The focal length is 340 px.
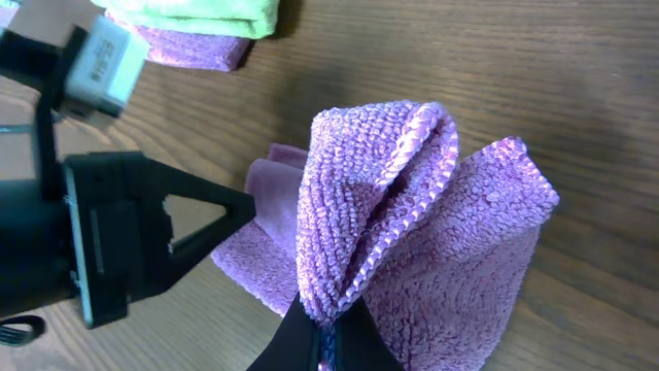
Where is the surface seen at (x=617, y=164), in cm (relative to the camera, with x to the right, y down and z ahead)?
(14.9, -1.0, 16.9)

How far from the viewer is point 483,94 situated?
8.18 inches

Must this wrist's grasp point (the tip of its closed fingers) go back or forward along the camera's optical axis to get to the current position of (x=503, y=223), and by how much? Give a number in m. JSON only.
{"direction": "forward", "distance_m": 0.039}

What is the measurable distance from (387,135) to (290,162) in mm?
158

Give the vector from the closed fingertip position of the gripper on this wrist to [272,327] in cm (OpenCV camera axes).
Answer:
(-3.5, 6.0, 12.5)

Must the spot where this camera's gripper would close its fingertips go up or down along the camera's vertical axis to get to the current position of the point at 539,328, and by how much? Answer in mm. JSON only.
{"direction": "down", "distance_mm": 36}

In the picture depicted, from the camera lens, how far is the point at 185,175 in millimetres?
176

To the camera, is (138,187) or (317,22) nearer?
(138,187)

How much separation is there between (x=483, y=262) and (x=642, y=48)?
0.154 meters

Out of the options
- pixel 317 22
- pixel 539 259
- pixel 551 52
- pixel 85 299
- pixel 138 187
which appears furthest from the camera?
pixel 317 22

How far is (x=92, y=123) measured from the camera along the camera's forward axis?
0.552 feet

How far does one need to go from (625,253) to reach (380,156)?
15.0 centimetres

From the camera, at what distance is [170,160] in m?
0.306

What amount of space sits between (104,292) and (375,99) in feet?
0.631

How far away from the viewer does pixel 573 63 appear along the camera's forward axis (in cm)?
19.2

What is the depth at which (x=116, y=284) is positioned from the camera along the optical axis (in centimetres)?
12.6

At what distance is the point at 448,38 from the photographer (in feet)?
0.752

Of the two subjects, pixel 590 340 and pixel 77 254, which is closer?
pixel 77 254

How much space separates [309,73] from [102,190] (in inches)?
7.26

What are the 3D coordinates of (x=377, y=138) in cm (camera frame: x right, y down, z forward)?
(1.4, -1.3, 9.3)

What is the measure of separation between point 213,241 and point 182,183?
0.039 m

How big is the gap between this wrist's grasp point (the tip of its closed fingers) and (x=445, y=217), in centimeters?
6.8

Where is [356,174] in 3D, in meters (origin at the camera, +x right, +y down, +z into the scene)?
(0.008, -0.003, 0.091)

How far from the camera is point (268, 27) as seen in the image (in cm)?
27.7

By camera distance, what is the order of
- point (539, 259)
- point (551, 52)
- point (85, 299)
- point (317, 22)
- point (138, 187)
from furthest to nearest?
point (317, 22) → point (551, 52) → point (539, 259) → point (138, 187) → point (85, 299)

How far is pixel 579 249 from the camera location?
16.6 cm
